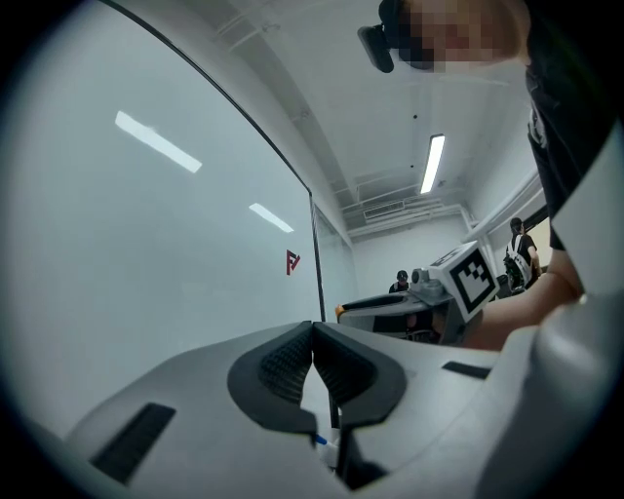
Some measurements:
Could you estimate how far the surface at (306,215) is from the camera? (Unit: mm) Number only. 479
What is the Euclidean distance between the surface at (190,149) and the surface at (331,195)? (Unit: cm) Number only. 285.0
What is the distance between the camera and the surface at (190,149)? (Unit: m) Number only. 0.145
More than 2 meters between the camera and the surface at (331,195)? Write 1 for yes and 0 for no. 1
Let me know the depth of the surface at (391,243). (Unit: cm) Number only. 341.8
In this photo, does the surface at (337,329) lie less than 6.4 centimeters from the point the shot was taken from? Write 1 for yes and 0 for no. 0
